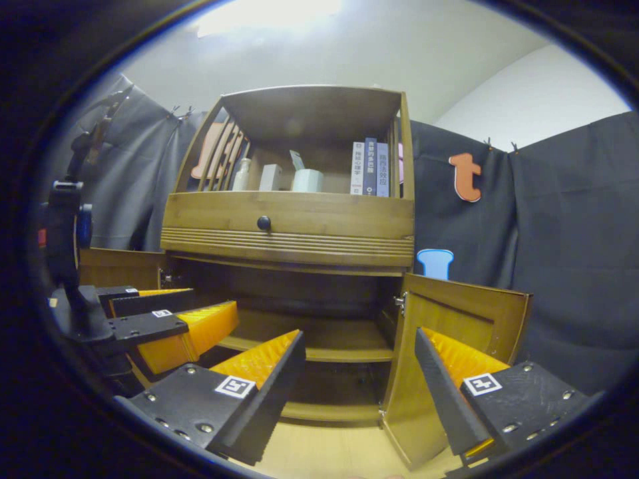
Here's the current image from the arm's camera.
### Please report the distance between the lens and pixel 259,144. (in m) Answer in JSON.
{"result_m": 0.865}

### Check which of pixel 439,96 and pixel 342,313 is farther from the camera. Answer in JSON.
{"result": "pixel 439,96"}

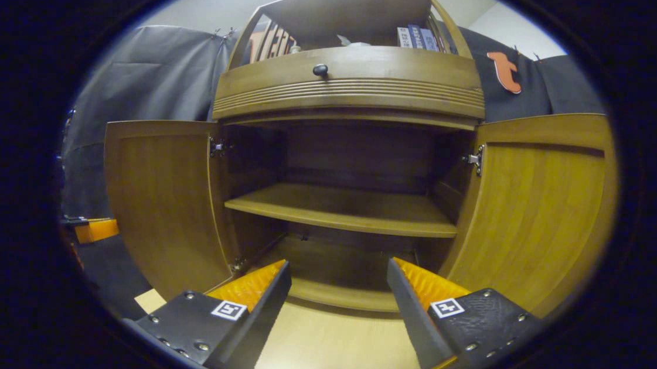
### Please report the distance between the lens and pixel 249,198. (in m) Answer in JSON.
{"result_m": 0.449}

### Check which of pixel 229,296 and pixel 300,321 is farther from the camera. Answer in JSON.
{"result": "pixel 300,321"}

